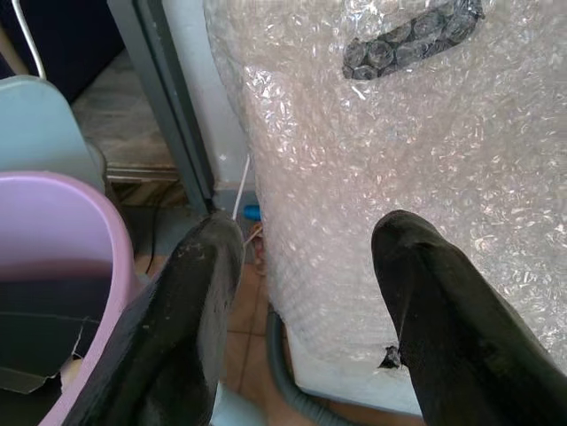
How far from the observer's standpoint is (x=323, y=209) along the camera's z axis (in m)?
0.221

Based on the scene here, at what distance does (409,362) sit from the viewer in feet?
0.268

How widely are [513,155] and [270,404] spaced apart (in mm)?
765

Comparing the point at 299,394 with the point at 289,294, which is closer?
the point at 289,294

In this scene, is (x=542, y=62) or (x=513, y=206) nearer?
(x=542, y=62)

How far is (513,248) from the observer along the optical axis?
0.640 feet

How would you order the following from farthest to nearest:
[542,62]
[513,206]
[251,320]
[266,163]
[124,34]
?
[251,320] > [124,34] > [266,163] > [513,206] > [542,62]

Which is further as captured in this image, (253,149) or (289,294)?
(289,294)

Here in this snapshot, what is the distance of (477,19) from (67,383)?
0.396 m

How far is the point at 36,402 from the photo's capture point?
0.321 m

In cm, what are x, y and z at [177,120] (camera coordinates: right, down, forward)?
(-26.3, -22.3, 85.7)

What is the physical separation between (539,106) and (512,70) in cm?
2.1

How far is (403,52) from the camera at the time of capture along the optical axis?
0.495ft

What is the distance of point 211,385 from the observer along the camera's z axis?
72 mm

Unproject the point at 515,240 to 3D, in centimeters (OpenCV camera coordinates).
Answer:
(12.2, 1.4, 19.1)

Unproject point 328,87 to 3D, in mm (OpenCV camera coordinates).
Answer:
(19, -60, 171)

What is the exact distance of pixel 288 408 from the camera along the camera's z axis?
0.768 metres

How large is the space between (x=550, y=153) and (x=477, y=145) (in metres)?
0.030

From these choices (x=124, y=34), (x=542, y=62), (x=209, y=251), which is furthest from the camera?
(x=124, y=34)

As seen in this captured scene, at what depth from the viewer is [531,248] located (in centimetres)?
19.1

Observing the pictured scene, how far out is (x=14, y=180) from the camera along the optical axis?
0.363 metres

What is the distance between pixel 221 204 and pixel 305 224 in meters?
0.844

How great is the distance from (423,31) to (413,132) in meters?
0.045
